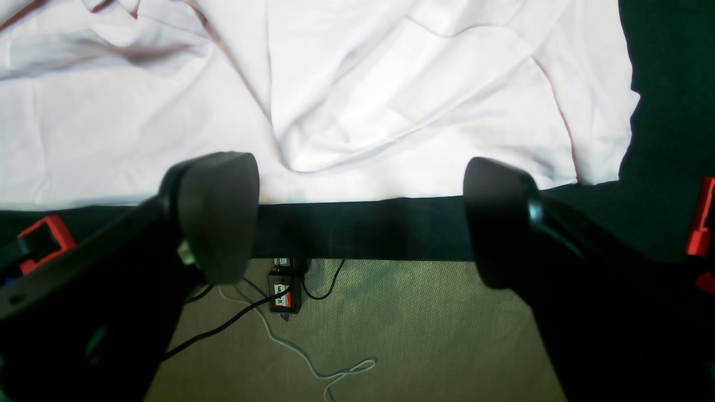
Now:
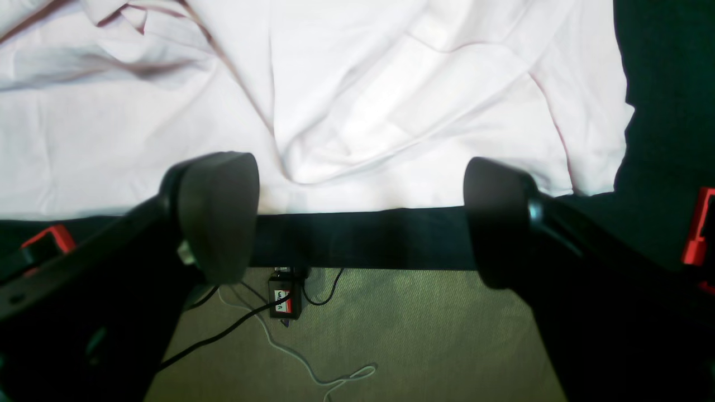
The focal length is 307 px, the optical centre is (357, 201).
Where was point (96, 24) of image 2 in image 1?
[90, 10]
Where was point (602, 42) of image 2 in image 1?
[608, 27]
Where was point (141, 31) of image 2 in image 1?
[134, 15]
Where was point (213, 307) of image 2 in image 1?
[213, 301]
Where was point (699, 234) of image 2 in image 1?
[703, 225]
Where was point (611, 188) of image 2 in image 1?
[616, 177]
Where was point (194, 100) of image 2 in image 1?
[190, 87]
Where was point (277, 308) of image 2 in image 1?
[277, 302]
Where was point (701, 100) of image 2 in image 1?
[708, 88]
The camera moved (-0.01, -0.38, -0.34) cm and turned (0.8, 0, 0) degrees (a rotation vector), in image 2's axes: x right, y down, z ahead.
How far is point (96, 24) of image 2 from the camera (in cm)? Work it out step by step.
In image 1: (90, 10)
Lens distortion: small
Corrected for the turn = (90, 10) rotated by (-0.8, 0, 0) degrees = (92, 16)
Disparity in y = 16 - 24 = -8 px, too small to triangulate
Depth by eye ≈ 18.1 cm
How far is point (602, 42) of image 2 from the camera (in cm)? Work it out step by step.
In image 1: (608, 27)
Lens distortion: small
Corrected for the turn = (608, 27) rotated by (-0.8, 0, 0) degrees = (606, 33)
Disparity in y = 33 - 42 = -9 px, too small to triangulate
Depth by eye ≈ 18.3 cm
